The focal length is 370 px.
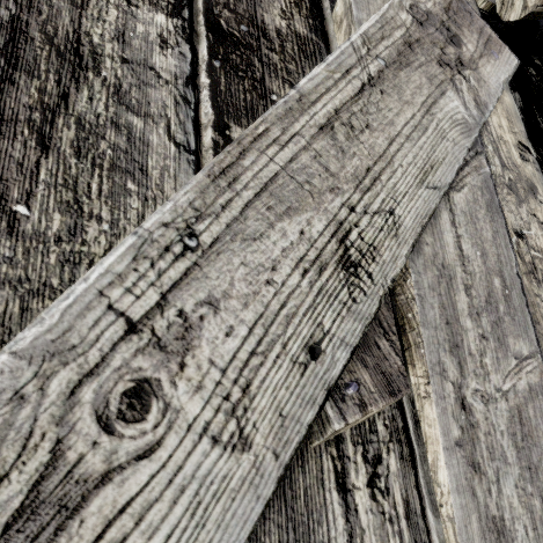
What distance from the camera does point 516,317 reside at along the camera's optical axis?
132 cm

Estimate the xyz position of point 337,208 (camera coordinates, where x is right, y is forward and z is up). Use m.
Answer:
(0.18, 1.01, 0.17)

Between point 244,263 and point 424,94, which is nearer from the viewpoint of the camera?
point 244,263

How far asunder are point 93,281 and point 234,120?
77cm

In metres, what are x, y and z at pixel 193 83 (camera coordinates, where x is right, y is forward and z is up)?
(-0.25, 1.24, 0.61)

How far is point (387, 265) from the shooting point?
39.7 inches

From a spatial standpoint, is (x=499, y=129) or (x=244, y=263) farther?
(x=499, y=129)

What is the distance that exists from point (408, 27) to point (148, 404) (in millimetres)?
1526

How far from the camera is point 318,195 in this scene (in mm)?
998

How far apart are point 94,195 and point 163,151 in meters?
0.25

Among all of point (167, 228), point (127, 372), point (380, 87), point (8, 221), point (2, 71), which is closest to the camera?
point (127, 372)

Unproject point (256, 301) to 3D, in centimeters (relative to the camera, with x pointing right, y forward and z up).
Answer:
(-3, 84, -7)

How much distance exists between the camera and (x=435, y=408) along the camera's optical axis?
3.49 feet

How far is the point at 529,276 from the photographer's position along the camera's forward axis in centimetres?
153

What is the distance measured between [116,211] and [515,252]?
1441 millimetres

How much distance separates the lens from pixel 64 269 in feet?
2.89

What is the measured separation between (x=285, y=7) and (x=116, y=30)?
0.76m

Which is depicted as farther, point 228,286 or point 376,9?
point 376,9

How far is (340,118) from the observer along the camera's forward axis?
1115 millimetres

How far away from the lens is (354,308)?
928 mm

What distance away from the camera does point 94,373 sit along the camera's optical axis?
68 centimetres

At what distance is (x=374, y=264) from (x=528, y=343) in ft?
2.53

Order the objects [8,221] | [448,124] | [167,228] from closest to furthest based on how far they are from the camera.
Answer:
[167,228] < [8,221] < [448,124]
